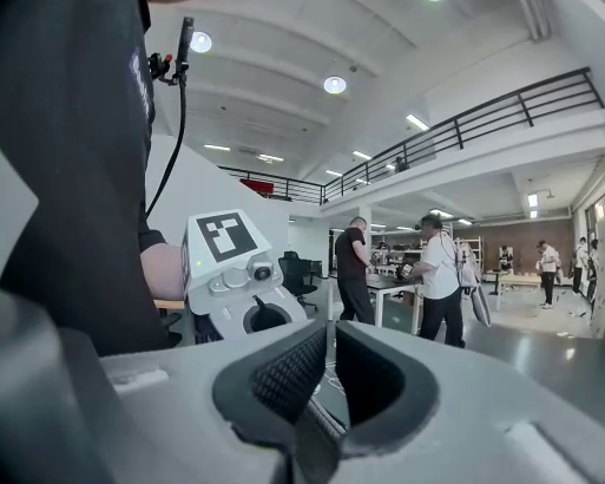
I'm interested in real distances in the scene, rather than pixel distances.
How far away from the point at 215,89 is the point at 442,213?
7.088 metres

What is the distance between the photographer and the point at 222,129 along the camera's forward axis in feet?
18.241

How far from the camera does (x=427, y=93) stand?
2.408 m

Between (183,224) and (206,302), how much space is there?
3471mm

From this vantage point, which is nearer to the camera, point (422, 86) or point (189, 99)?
point (422, 86)

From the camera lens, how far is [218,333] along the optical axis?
15.9 centimetres

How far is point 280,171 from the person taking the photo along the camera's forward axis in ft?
26.905

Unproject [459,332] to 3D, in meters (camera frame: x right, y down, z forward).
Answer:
(1.555, 0.968, 1.310)

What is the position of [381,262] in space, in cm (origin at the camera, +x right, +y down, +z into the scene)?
(172.0, 47.4, 366.8)

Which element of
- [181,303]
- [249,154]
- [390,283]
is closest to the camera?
[181,303]

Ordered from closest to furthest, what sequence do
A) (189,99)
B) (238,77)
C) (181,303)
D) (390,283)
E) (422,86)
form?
(181,303)
(390,283)
(422,86)
(238,77)
(189,99)

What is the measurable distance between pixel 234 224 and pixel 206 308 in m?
0.097

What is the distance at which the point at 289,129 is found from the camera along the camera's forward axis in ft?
18.539

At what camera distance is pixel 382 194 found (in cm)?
334.8

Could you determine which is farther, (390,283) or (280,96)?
(280,96)

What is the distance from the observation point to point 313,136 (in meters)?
6.022

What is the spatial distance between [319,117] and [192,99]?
3969 mm

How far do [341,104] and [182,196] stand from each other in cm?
486.8

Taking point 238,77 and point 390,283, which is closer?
point 390,283

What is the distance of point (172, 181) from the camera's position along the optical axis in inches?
114.30

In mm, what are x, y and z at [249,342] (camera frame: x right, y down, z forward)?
(-28, 51, 84)

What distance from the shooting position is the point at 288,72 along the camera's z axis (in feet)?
10.790

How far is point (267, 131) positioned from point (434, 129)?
5368mm
